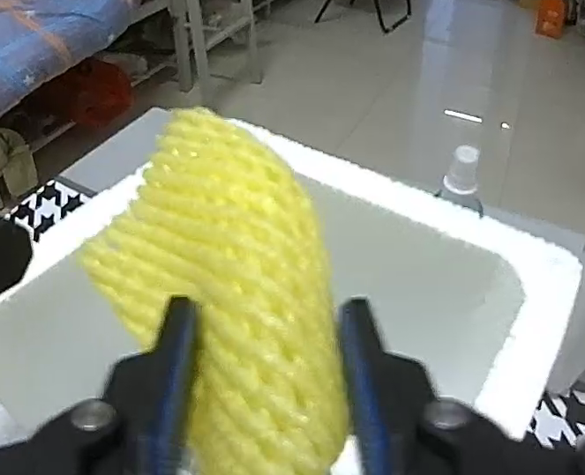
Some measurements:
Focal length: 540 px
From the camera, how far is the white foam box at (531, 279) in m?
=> 0.176 m
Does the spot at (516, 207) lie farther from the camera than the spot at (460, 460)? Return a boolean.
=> true
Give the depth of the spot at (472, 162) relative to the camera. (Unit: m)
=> 0.299 m
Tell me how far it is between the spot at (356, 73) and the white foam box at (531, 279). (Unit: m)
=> 2.311 m
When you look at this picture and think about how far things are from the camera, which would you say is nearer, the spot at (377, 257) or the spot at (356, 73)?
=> the spot at (377, 257)
